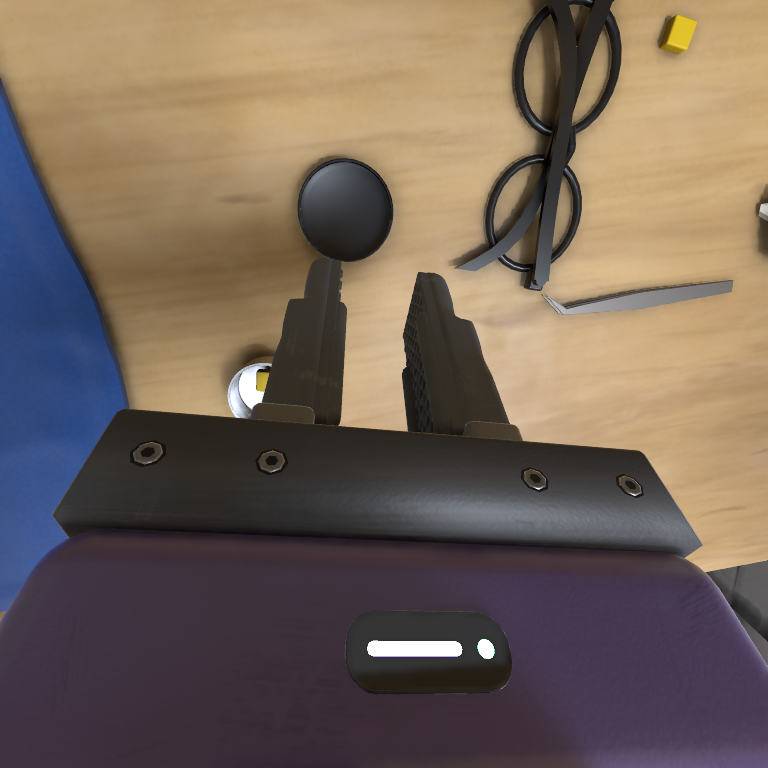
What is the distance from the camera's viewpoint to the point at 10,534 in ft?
0.809

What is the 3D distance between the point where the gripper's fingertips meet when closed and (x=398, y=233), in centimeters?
8.2

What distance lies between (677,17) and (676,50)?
13 mm

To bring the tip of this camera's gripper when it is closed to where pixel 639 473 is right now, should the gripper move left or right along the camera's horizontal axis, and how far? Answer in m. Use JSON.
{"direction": "right", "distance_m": 0.050}

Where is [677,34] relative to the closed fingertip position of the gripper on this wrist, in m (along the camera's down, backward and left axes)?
(-0.137, -0.042, -0.145)

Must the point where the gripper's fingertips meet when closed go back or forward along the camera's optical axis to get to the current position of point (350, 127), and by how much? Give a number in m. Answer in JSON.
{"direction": "forward", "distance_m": 0.046}

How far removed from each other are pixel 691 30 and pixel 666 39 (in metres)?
0.012

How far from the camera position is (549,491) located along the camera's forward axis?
0.066 m

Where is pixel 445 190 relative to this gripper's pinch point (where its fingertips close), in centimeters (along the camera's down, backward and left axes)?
(-7.0, -6.0, -3.6)

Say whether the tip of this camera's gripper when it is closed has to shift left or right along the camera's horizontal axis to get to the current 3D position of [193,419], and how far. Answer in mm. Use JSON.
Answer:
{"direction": "left", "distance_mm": 27}

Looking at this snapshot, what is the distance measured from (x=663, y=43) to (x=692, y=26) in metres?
0.013

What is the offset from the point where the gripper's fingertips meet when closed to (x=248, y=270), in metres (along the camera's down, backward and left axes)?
(-0.029, -0.063, 0.069)

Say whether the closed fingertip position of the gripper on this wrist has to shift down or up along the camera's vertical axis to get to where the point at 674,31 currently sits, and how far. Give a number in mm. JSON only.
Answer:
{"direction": "up", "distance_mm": 137}

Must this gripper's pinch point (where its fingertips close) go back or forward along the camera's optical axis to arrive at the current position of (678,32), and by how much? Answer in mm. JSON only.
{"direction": "forward", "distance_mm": 42}

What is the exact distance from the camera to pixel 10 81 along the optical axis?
0.583ft

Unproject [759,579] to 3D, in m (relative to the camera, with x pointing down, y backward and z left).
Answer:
(0.585, -1.196, -1.124)

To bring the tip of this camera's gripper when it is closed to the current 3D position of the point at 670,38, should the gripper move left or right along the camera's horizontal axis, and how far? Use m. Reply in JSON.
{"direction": "right", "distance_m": 0.142}

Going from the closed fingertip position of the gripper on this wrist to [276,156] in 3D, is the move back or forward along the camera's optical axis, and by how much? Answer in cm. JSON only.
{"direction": "forward", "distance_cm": 4.7}

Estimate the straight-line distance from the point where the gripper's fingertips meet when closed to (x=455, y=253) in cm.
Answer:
9.3

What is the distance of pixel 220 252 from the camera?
0.209 meters
